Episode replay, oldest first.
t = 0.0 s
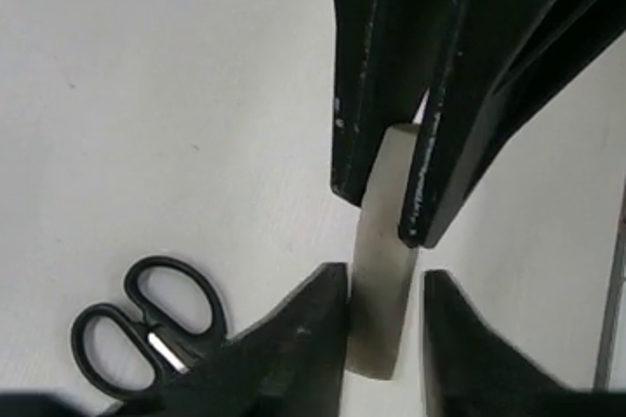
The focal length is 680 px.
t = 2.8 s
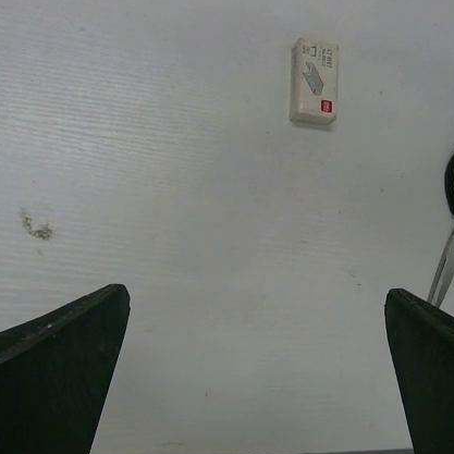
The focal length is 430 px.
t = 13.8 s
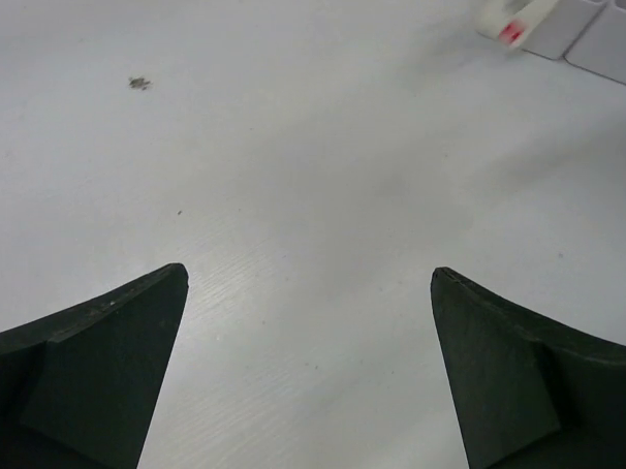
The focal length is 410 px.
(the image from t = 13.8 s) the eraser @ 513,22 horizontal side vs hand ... right
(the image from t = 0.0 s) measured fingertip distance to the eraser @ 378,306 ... 0.009 m
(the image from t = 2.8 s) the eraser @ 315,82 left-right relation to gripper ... right
